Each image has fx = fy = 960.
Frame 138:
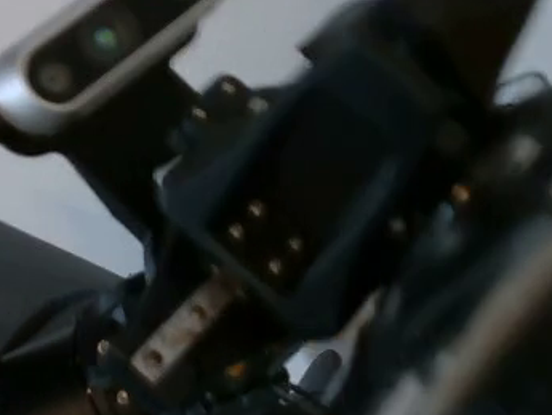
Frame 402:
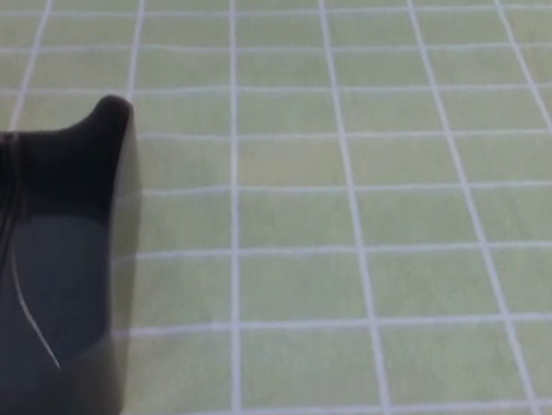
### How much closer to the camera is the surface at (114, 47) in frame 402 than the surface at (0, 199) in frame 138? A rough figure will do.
2 feet

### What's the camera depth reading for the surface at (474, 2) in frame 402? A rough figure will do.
2 feet

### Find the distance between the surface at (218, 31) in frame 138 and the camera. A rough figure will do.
4 feet

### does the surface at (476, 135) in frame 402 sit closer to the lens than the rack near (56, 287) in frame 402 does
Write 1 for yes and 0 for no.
0

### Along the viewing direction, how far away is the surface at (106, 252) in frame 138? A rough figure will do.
4 feet

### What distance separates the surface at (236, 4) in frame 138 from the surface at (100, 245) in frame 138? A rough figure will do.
1 foot

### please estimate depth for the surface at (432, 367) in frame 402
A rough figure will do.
1 foot

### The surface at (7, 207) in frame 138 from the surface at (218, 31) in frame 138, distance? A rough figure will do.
1 foot

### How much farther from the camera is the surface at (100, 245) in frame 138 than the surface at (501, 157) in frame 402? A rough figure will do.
3 feet

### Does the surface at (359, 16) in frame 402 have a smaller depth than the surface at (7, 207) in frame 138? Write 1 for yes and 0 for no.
1

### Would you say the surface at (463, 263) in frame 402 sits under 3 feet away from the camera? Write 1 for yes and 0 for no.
1

